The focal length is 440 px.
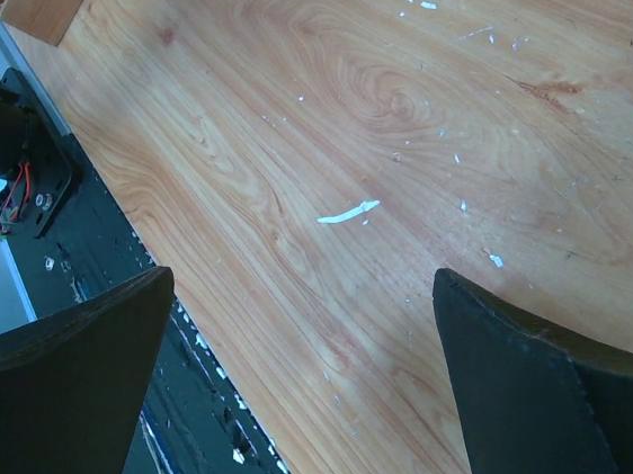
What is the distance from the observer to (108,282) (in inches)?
12.04

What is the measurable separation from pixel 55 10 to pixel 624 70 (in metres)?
0.438

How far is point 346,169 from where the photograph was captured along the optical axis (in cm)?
21.6

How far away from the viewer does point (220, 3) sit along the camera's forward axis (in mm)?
287

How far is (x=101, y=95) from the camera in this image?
349mm

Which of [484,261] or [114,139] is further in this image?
[114,139]

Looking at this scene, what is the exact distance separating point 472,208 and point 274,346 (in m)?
0.118

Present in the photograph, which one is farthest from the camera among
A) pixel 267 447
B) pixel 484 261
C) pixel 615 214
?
pixel 267 447

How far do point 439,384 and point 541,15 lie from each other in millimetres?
158

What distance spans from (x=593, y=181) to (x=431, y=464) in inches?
4.94

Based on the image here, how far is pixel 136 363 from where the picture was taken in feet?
0.410

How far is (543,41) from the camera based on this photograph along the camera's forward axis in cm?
17.4

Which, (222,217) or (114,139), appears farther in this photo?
(114,139)

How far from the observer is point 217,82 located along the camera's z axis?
10.89 inches

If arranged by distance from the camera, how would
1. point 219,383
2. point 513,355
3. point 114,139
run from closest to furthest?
point 513,355, point 219,383, point 114,139

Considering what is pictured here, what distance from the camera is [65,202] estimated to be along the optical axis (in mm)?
348

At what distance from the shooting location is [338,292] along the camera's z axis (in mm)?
209

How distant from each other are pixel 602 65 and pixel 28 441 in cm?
20.7

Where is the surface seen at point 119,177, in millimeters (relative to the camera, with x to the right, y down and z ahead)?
(-144, -44, 319)

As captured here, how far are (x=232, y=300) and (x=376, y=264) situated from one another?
3.48 inches

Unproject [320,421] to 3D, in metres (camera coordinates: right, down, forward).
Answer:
(0.002, 0.085, 0.205)

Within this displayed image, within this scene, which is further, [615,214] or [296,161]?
[296,161]

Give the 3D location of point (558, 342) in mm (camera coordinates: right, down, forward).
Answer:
(46, 20, 83)
